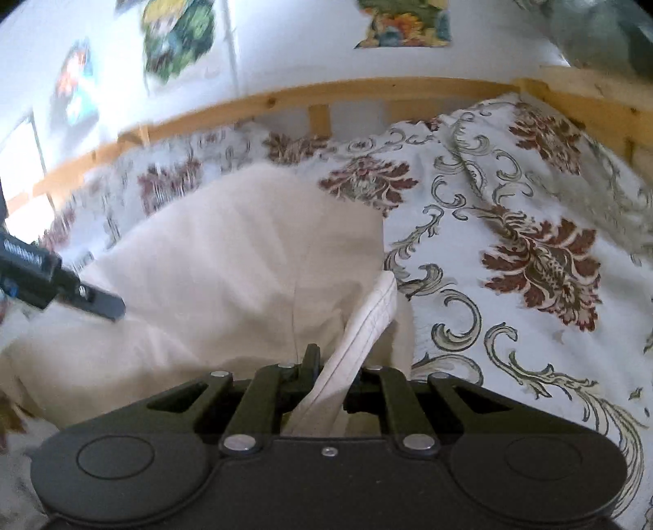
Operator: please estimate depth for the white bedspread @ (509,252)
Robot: 28.9 cm.
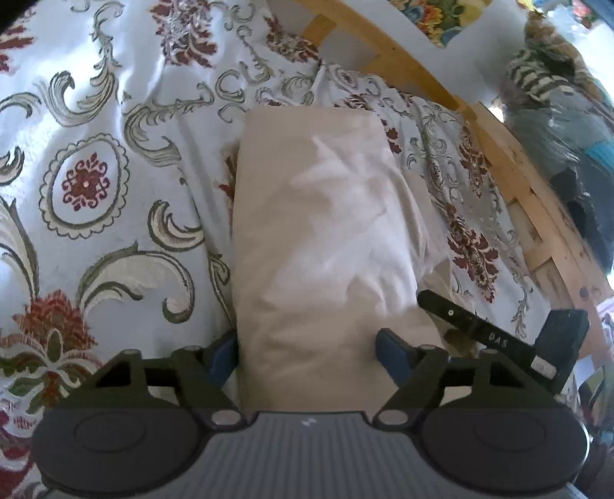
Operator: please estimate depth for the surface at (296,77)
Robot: 40.1 cm.
